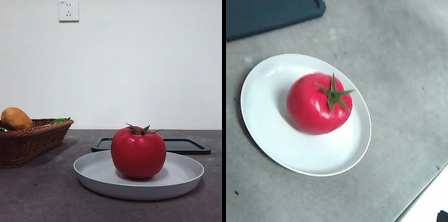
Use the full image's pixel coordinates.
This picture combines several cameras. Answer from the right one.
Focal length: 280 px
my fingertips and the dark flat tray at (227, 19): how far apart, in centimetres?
approx 38 centimetres
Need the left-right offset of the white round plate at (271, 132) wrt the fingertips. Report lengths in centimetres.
Looks like 8 centimetres left.
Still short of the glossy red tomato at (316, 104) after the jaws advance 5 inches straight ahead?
Yes
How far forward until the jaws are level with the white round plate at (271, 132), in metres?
The white round plate at (271, 132) is 0.25 metres ahead.
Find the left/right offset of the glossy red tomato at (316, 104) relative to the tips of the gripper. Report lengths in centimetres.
2 centimetres left to line up with the glossy red tomato at (316, 104).
